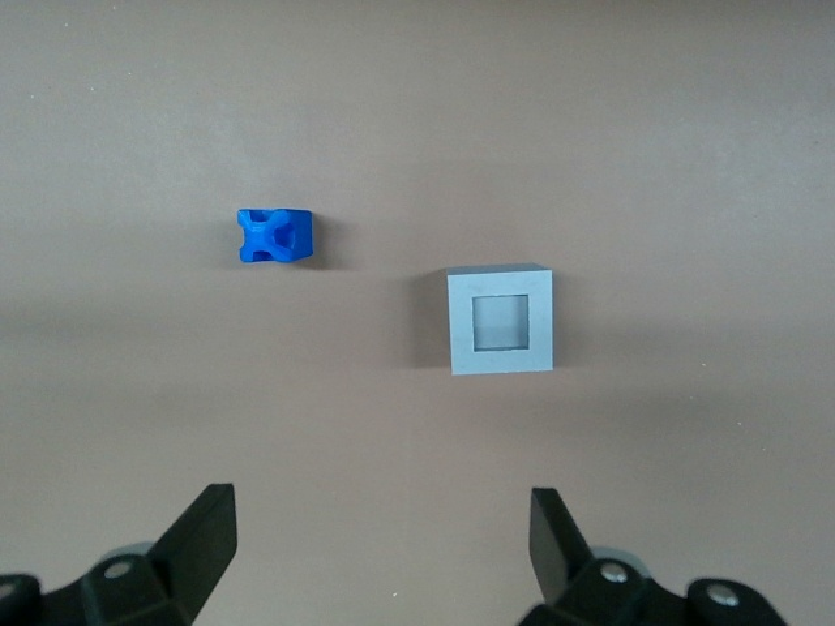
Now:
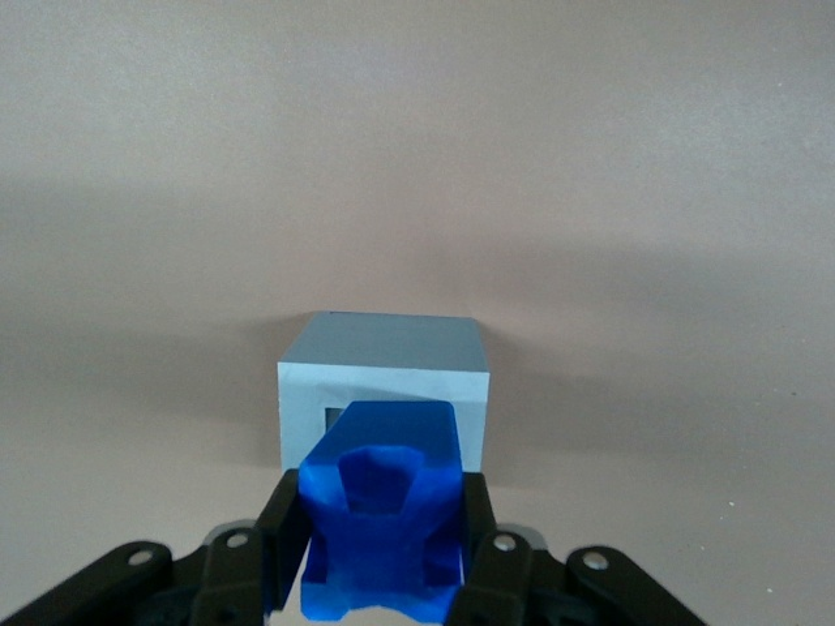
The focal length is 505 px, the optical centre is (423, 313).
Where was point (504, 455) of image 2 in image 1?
[560, 346]
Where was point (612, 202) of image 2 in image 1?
[602, 191]
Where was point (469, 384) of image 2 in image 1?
[541, 277]
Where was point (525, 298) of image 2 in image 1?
[561, 248]
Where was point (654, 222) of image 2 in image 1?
[627, 199]
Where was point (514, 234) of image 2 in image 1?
[551, 213]
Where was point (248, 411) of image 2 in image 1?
[408, 332]
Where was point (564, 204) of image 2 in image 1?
[576, 194]
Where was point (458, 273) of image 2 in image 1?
[522, 238]
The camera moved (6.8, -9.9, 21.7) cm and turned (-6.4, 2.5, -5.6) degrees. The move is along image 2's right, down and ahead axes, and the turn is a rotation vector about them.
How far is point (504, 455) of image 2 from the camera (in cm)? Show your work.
Same point in image 1: (560, 346)
Lens distortion: small
Corrected for the turn = (560, 346) rotated by (6.4, -2.5, 5.6) degrees = (535, 302)
Parallax in y = 302 - 455 = -153 px
Pixels from centre = 302 - 313 = -11 px
Depth = (focal length * move down - pixels from centre * move ahead) / parallax = (505 * (-9.9) - (-11) * 21.7) / (-153) = (-4999.5 - (-238.7)) / (-153) = -4760.8 / (-153) = 31.1 cm
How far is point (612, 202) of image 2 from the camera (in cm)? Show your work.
Same point in image 1: (602, 191)
Lens distortion: small
Corrected for the turn = (602, 191) rotated by (6.4, -2.5, 5.6) degrees = (597, 149)
Parallax in y = 149 - 202 = -53 px
Pixels from centre = 149 - 313 = -164 px
Depth = (focal length * move down - pixels from centre * move ahead) / parallax = (505 * (-9.9) - (-164) * 21.7) / (-53) = (-4999.5 - (-3558.8)) / (-53) = -1440.7 / (-53) = 27.2 cm
